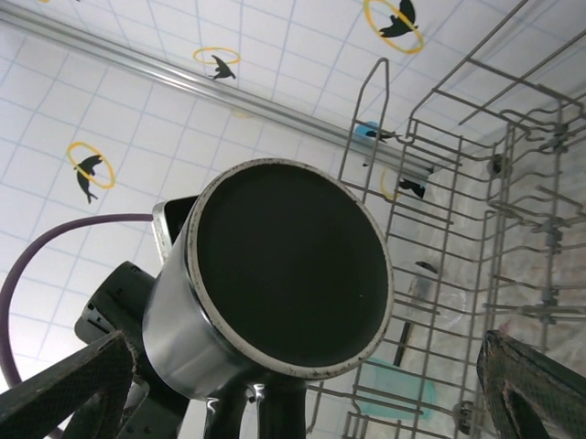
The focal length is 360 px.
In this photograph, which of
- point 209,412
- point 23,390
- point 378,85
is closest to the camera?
point 23,390

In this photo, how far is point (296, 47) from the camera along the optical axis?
0.565 meters

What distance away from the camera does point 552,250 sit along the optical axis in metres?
0.370

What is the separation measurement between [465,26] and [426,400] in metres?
0.504

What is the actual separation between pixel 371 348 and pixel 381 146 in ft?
2.358

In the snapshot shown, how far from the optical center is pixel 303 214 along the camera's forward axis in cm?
13.2

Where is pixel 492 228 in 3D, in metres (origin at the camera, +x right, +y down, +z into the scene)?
(0.279, 0.012, 0.508)

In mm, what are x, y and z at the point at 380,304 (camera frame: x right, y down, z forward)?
(30, 30, 129)

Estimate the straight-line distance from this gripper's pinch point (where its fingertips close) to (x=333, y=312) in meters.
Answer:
0.028

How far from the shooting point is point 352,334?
0.119m

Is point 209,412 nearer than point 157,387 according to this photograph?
Yes

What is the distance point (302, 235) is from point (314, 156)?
2.224ft

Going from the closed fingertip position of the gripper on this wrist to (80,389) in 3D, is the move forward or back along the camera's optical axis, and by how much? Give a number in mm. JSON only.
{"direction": "back", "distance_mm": 21}

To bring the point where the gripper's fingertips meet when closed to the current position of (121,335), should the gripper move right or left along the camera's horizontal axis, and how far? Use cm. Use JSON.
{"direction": "left", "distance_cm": 4.6}

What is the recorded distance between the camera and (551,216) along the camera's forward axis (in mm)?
375

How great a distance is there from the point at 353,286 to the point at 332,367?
0.031 m

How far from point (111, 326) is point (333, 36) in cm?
46.6

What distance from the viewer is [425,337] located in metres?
0.581

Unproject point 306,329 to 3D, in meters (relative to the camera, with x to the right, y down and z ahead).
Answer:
(0.003, 0.035, 0.113)

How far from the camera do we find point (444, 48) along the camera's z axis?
47.2 cm

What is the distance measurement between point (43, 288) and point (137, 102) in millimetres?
404

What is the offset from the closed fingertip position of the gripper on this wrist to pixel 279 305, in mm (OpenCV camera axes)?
(-7, -8, 18)

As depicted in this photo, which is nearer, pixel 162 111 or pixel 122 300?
pixel 122 300

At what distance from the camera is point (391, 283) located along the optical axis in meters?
0.134

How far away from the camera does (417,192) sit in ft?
2.712

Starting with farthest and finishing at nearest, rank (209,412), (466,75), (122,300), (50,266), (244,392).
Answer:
(50,266) > (466,75) > (122,300) > (209,412) > (244,392)

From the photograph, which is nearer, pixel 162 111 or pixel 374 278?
pixel 374 278
